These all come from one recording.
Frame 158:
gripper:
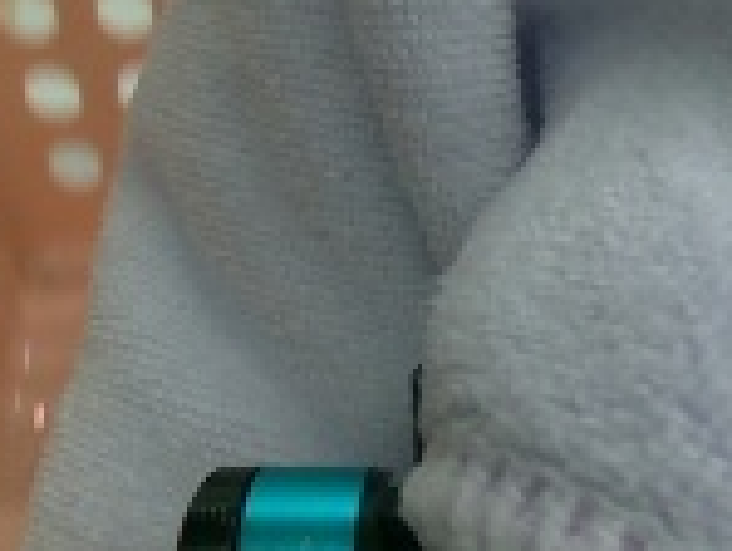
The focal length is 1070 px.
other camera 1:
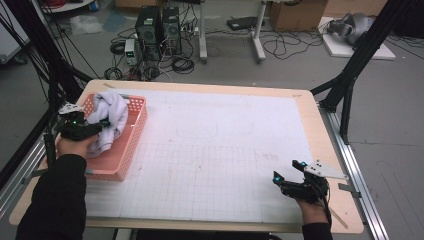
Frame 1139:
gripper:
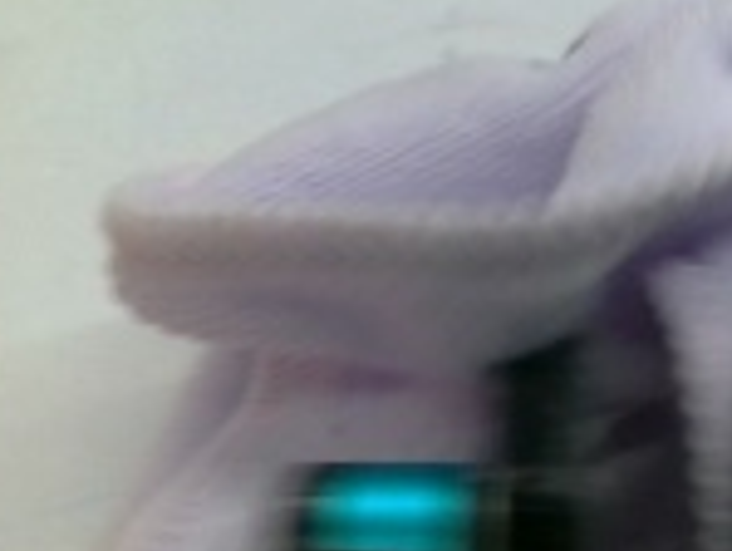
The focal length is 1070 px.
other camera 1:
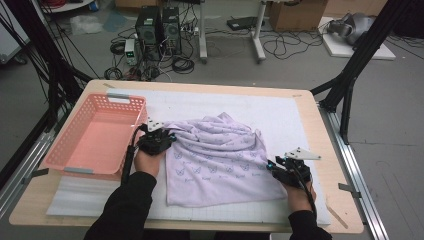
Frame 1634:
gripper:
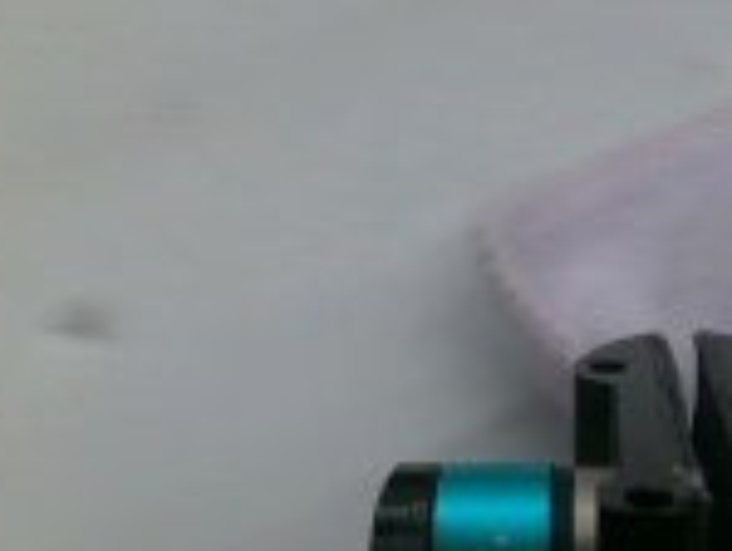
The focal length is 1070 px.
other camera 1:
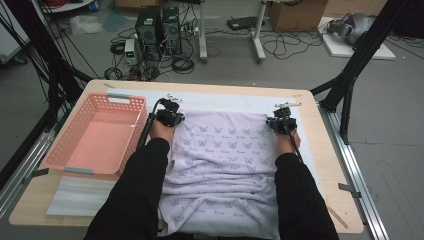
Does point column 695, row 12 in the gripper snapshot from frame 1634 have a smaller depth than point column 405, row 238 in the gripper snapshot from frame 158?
No.
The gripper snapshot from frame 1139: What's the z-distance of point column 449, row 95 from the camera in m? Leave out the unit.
0.115
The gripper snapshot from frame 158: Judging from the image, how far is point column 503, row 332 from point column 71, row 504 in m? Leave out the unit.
0.058
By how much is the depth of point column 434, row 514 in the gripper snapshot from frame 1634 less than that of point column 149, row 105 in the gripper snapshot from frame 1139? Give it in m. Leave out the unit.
0.115
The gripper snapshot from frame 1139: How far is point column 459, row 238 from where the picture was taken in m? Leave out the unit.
0.097
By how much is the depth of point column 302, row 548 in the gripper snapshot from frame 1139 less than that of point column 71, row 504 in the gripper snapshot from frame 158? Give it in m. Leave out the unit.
0.034
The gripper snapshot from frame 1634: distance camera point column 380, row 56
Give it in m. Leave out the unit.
0.151
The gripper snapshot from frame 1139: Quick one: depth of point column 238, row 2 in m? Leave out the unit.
0.215
